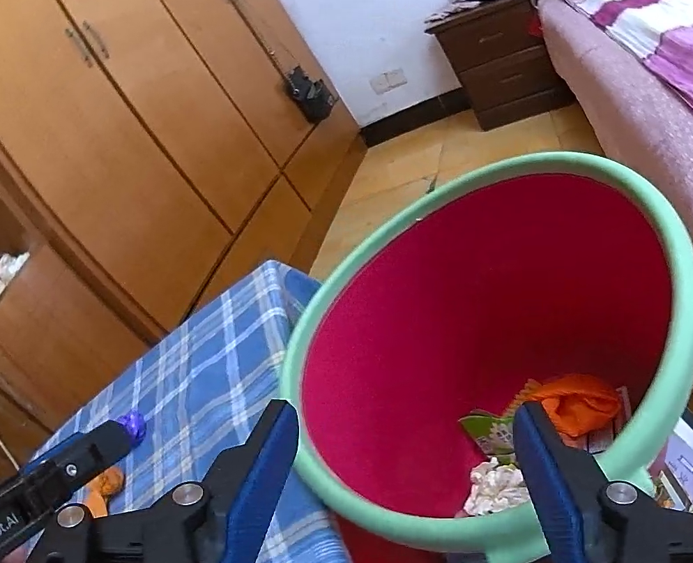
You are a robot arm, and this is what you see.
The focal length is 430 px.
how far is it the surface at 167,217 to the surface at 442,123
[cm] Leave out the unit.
145.0
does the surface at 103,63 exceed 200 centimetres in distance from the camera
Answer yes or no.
no
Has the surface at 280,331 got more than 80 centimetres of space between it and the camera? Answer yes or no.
no
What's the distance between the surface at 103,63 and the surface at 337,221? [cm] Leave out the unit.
113.6
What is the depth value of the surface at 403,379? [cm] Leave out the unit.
34.8
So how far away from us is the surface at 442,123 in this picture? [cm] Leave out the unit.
200.6
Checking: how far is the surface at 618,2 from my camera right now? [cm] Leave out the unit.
76.5
